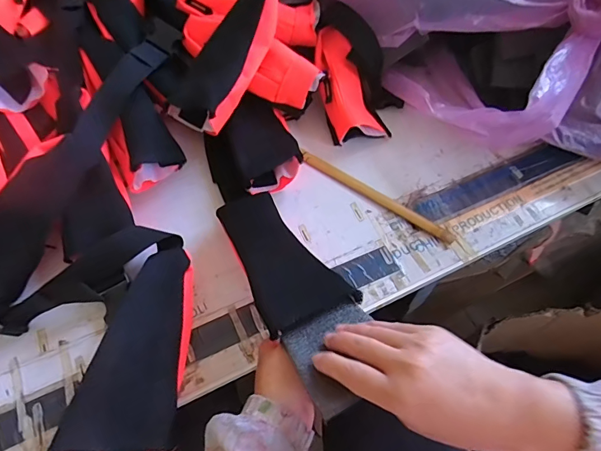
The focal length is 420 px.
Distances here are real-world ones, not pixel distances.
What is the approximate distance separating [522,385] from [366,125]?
0.424m

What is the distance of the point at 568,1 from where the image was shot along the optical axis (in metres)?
0.548

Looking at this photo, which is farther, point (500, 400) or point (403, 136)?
point (403, 136)

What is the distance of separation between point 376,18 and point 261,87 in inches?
8.11

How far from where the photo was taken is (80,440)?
0.395 m

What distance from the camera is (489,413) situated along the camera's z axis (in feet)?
0.943

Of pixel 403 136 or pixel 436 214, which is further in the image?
pixel 403 136

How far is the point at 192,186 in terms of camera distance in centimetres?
59.7

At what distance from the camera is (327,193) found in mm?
603

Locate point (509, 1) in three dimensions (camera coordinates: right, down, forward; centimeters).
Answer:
(27.8, -29.8, 55.8)

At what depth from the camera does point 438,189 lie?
0.603 m

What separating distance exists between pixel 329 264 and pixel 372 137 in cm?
21.5

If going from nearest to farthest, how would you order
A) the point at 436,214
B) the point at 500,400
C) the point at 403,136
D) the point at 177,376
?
the point at 500,400 < the point at 177,376 < the point at 436,214 < the point at 403,136

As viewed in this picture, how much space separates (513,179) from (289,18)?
416 millimetres

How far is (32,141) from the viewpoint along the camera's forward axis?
55.9 centimetres

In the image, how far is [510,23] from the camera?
57.2 centimetres

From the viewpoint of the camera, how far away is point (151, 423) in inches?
16.16

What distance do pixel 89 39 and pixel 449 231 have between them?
0.572 meters

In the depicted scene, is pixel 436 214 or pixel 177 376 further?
pixel 436 214

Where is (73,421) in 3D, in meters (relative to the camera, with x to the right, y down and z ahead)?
(-0.218, 0.188, 0.402)

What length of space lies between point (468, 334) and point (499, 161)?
0.764m

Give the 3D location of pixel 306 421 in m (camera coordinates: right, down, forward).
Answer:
(0.005, 0.171, 0.367)

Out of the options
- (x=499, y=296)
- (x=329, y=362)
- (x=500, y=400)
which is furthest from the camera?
(x=499, y=296)
